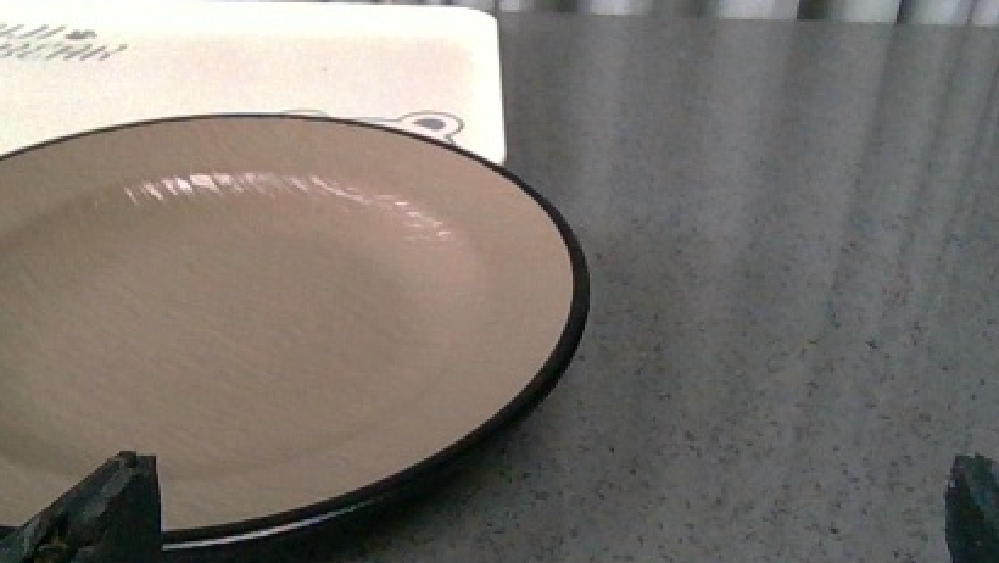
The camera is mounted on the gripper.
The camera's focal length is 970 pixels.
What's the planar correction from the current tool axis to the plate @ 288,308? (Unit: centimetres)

6.4 centimetres to the left, then 10.5 centimetres down.

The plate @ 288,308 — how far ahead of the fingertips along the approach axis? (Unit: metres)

0.197 metres.

